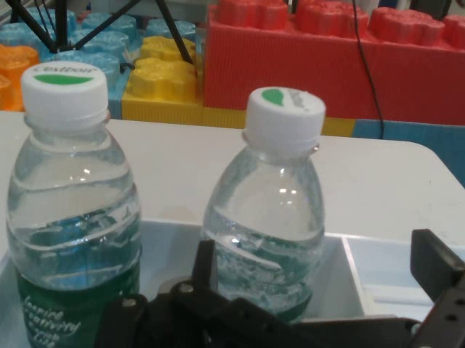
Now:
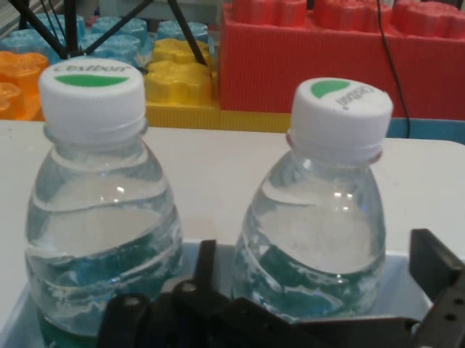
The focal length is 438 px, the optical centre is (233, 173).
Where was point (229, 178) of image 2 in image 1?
[203, 171]
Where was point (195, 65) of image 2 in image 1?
[181, 63]
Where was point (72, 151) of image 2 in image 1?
[46, 136]
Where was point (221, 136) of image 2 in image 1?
[199, 132]
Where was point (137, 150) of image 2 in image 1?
[101, 136]
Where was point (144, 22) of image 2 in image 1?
[134, 19]
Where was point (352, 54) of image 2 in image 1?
[330, 57]
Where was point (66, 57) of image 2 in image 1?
[55, 51]
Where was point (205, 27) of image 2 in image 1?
[194, 26]
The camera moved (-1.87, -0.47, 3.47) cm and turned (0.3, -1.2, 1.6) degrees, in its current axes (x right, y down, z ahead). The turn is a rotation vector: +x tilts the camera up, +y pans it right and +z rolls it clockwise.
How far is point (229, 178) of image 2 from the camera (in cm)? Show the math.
Match in image 1: (203, 171)
Lens distortion: small
With the camera's turn undone = (203, 171) rotated by (-0.3, 1.2, -1.6) degrees = (212, 174)
Disparity in x = 212 - 229 = -17 px
Pixels from centre = 212 - 233 = -21 px
Depth = (focal length * move right - pixels from centre * move ahead) / disparity = (438 * (-1.87) - (-21) * 3.47) / (-17) = (-819.06 - (-72.87)) / (-17) = -746.19 / (-17) = 43.9 cm
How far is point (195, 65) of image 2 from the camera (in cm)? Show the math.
Match in image 1: (181, 63)
Lens distortion: small
With the camera's turn undone = (181, 63) rotated by (-0.3, 1.2, -1.6) degrees = (187, 67)
Disparity in x = 187 - 195 = -8 px, too small to triangulate
Depth by eye ≈ 85.7 cm
